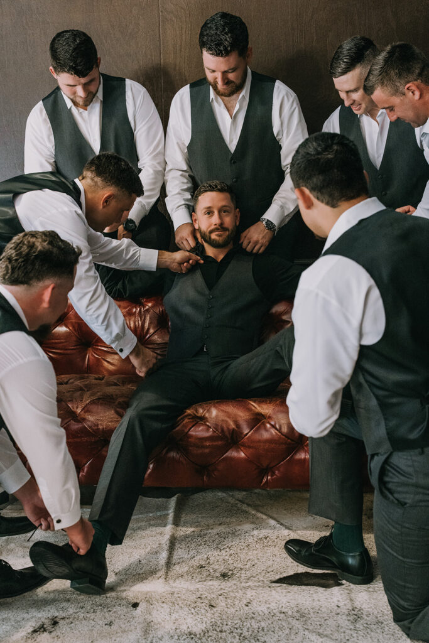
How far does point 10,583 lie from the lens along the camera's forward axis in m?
1.78

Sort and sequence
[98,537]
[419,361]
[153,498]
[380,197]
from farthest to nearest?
[380,197]
[153,498]
[98,537]
[419,361]

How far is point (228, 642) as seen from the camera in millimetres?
1572

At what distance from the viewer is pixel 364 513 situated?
221cm

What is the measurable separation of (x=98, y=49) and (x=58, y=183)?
1623 millimetres

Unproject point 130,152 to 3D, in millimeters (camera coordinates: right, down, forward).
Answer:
(-417, -841, 3109)

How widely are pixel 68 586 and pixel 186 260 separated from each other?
1.34 m

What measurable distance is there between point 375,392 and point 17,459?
41.0 inches

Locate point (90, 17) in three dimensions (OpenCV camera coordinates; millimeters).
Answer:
(-683, -1679, 3439)

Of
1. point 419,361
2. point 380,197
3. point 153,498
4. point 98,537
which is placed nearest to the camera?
point 419,361

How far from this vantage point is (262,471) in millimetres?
2145

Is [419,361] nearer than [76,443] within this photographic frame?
Yes

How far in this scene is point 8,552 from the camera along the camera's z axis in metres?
2.05

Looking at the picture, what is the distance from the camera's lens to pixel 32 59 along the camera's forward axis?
3486mm

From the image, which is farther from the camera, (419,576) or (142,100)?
(142,100)

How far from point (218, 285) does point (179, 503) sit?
34.6 inches

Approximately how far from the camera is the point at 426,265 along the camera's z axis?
1.44 m

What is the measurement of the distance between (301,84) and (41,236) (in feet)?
7.50

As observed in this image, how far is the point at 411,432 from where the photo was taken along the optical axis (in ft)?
4.81

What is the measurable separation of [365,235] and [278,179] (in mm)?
1673

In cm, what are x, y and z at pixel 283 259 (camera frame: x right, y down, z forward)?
(32, -29, 291)

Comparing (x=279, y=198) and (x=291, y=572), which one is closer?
(x=291, y=572)

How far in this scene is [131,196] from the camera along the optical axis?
228 cm
